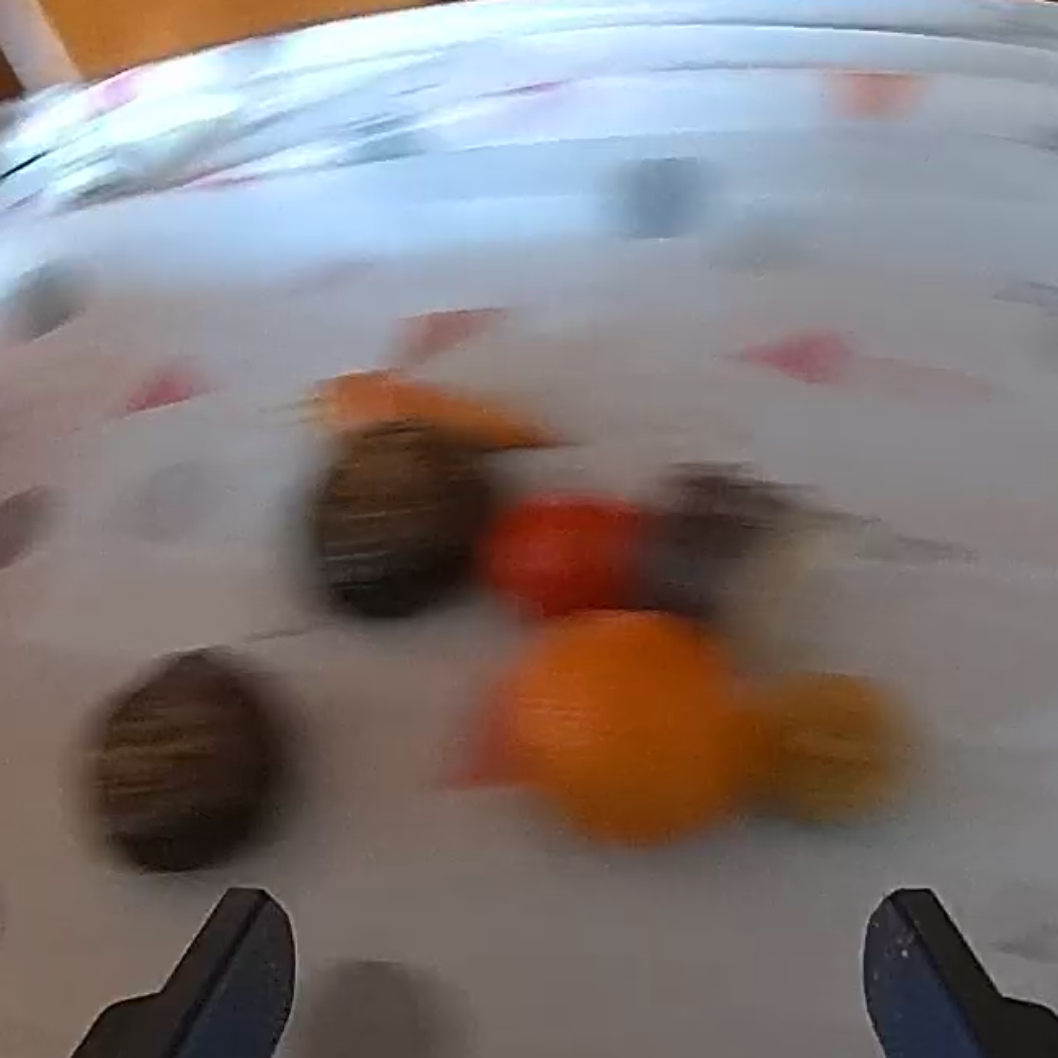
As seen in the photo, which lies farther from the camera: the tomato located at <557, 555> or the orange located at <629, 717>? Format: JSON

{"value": "tomato"}

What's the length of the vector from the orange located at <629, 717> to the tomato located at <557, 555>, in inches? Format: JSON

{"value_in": 1.8}

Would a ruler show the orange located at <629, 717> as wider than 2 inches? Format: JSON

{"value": false}

